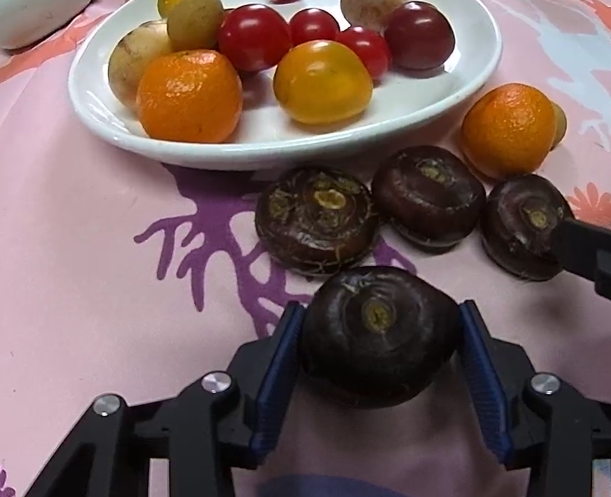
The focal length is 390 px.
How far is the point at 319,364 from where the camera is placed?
0.105m

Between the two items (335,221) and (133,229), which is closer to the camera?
(335,221)

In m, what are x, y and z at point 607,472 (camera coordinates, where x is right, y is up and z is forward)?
(0.099, -0.084, 0.087)

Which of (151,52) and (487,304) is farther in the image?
(151,52)

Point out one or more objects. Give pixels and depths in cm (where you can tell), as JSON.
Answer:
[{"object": "dark water chestnut", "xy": [377, 325]}, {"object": "pink tablecloth", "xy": [65, 253], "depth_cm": 15.1}]

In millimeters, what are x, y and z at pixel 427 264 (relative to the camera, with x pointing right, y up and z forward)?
(45, -6, 138)

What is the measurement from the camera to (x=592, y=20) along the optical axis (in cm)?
23.8

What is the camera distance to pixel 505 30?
0.228 meters

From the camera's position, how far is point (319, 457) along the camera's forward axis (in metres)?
0.107

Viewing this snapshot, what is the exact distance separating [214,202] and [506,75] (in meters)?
0.188

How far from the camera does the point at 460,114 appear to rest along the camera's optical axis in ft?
0.583

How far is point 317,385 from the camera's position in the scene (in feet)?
0.367

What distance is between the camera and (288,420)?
0.114 metres

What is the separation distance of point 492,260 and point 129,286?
143 millimetres

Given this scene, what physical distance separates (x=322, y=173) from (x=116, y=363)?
104mm

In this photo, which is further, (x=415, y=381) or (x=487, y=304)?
(x=487, y=304)

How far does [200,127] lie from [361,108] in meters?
0.070

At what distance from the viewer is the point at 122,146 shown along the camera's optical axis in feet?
0.443
